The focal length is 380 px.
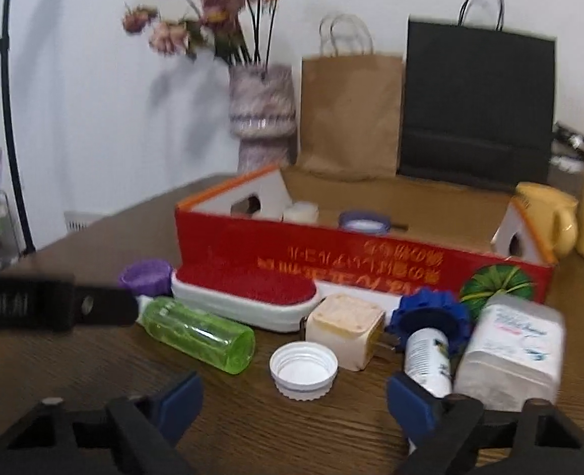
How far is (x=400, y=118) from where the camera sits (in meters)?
0.615

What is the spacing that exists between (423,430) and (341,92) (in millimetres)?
653

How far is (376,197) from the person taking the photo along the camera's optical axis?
0.493m

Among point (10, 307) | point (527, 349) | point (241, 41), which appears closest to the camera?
point (10, 307)

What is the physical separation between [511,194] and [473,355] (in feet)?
1.423

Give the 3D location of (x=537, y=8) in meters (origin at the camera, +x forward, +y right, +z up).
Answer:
(0.485, 0.441, 0.444)

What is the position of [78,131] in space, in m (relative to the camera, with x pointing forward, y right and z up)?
(1.078, -0.706, 0.377)

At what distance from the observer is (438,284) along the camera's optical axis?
0.264m

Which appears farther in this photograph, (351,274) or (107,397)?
(351,274)

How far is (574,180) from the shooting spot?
473 millimetres

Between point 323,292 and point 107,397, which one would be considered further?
point 323,292

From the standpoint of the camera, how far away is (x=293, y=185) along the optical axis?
537 millimetres

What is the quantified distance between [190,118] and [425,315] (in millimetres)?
821

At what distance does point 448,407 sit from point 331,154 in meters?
0.637

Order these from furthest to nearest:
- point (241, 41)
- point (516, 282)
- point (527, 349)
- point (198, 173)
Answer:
point (198, 173) → point (241, 41) → point (516, 282) → point (527, 349)

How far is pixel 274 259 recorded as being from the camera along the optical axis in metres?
0.315

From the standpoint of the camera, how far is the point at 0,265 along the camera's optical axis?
147.3 centimetres

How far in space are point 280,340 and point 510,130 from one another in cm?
49.2

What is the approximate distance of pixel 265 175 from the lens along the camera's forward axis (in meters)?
0.498

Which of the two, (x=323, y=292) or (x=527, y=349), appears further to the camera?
(x=323, y=292)

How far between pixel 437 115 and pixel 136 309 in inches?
21.54

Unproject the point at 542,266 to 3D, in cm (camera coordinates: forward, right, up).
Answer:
(22.5, 17.9, -1.5)

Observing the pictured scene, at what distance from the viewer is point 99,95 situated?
3.241 ft
